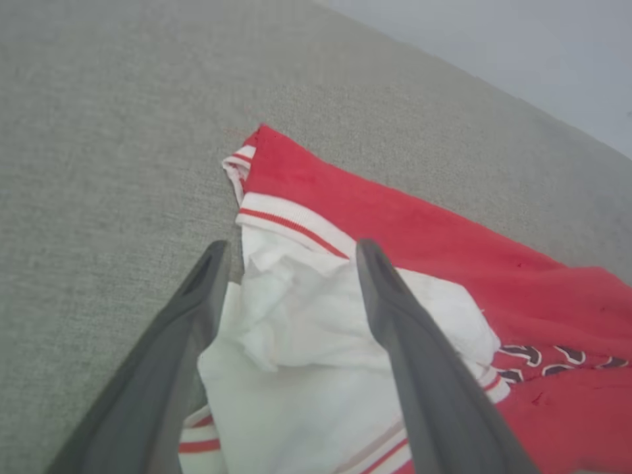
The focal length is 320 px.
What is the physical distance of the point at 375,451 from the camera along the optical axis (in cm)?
13.4

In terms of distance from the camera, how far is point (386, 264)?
9.1cm

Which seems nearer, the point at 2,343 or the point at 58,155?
the point at 2,343

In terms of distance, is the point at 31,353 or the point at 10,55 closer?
the point at 31,353

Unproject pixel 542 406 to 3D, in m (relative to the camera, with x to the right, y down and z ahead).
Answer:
(0.140, 0.105, 0.200)

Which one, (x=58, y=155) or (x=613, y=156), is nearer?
(x=58, y=155)

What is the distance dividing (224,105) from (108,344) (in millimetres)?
152

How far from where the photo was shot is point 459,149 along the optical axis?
11.28 inches

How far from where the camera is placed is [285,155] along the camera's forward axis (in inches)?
7.43

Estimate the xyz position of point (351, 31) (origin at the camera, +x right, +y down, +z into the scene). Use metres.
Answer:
(0.037, -0.213, 0.324)

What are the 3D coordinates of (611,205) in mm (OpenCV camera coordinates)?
(344, -37, 371)

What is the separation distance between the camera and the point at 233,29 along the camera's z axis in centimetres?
24.7

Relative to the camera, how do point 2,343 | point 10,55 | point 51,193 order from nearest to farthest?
1. point 2,343
2. point 51,193
3. point 10,55

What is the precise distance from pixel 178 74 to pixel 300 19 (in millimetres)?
163

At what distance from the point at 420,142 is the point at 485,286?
0.128 m

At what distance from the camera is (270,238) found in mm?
166

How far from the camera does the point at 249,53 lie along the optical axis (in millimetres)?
239

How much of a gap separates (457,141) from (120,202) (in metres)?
0.273

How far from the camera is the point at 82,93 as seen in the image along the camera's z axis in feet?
0.555

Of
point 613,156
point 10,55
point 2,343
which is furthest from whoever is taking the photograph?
point 613,156

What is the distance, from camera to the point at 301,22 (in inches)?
11.72

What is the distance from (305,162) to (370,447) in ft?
0.484

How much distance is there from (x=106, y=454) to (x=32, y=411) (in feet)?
0.314
